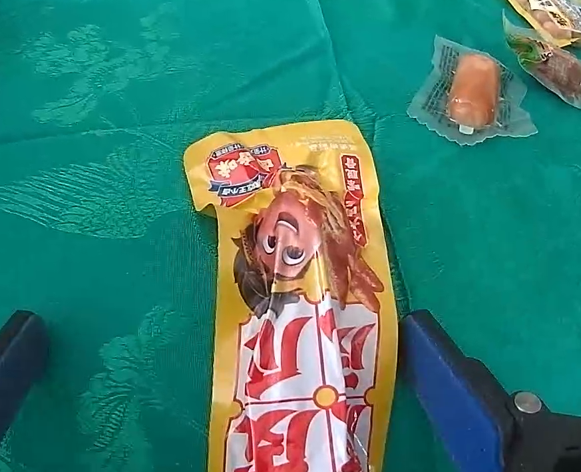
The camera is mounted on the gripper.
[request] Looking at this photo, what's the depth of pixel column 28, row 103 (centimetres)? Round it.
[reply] around 15 centimetres
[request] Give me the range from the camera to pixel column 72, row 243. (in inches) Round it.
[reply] around 5 inches
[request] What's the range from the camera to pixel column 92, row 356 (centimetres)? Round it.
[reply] around 11 centimetres
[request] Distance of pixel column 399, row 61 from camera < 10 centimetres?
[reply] no
